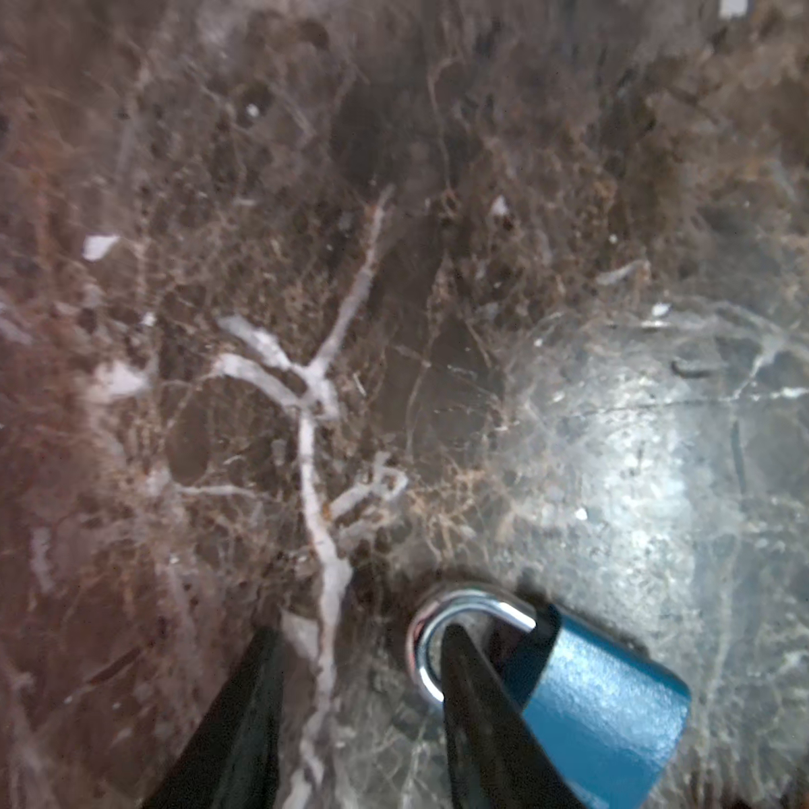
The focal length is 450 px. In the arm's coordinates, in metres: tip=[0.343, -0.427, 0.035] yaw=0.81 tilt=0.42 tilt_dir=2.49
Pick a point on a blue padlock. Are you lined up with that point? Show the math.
Blue padlock: at (603, 703)
Where the gripper would land: (357, 600)
Gap right in the picture: about 0.055 m
Gap up in the picture: about -0.015 m
Picture right, in the arm's axes = (cos(yaw), sin(yaw)) = (cos(0.81), sin(0.81)) = (0.689, 0.724)
Picture up, in the arm's axes = (-sin(yaw), cos(yaw)) = (-0.724, 0.689)
Move = gap right * picture right + gap up * picture up = 0.055 * (0.689, 0.724) + (-0.015) * (-0.724, 0.689) = (0.049, 0.029) m
Target = tip + move = (0.343, -0.427) + (0.049, 0.029) = (0.392, -0.398) m
Length of the move = sqrt(0.049^2 + 0.029^2) = 0.057 m
Lined up (within 0.02 m)? 0.057 >= 0.02, so no
